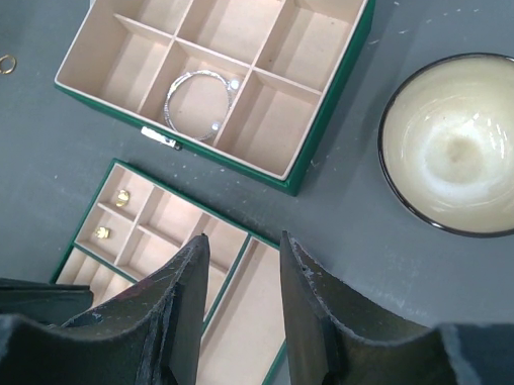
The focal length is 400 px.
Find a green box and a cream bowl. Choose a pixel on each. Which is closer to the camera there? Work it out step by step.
Green box: pixel (272, 17), depth: about 37.4 cm
Cream bowl: pixel (478, 141), depth: about 31.5 cm
Compare the depths: 31.5 < 37.4
Closer to the camera: cream bowl
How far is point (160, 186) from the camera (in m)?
0.357
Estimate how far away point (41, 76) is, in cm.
42.2
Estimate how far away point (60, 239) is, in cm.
39.0
